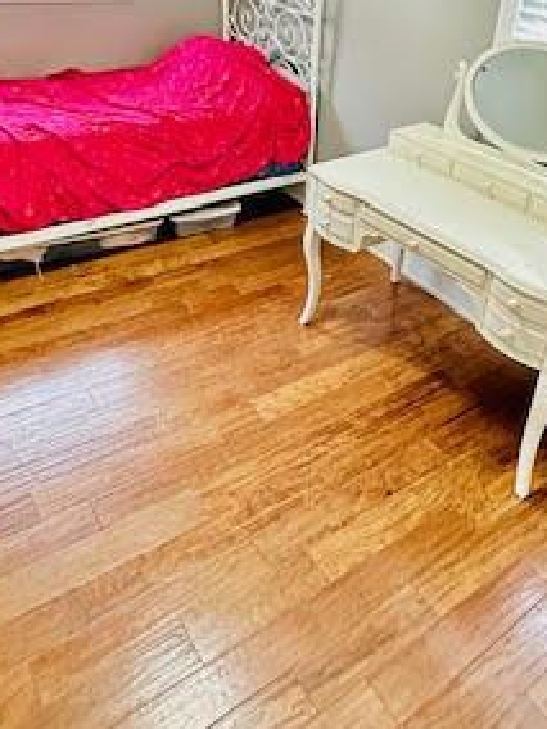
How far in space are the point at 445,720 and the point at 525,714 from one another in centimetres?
18

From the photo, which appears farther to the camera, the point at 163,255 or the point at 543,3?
the point at 163,255

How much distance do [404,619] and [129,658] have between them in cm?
65

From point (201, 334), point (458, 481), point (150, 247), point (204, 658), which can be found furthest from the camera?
point (150, 247)

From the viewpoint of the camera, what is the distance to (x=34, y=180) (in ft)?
8.57

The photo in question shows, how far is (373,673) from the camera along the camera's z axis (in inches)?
66.0

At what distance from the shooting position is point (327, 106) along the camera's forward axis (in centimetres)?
303

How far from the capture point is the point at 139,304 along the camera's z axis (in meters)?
2.74

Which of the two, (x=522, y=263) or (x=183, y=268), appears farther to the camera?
(x=183, y=268)

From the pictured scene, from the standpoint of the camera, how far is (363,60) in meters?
2.70

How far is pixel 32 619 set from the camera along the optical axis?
5.81ft

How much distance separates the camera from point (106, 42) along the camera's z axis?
3321 mm

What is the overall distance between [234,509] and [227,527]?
2.3 inches

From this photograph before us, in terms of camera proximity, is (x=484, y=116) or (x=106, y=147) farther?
(x=106, y=147)

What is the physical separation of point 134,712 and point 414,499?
2.86 ft

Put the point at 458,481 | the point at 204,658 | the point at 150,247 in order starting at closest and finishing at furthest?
1. the point at 204,658
2. the point at 458,481
3. the point at 150,247

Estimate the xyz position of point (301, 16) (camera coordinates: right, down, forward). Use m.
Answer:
(0.14, -1.80, 2.96)

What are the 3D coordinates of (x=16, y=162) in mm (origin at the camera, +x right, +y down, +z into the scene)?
(-1028, -839, 2563)

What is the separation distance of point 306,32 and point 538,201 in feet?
5.66

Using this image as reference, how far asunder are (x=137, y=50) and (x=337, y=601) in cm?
303

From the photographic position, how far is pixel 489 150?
2.12m

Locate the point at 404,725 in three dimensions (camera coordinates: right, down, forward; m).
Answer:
(0.30, 0.73, 1.60)

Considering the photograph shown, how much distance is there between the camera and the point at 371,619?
1.76 meters
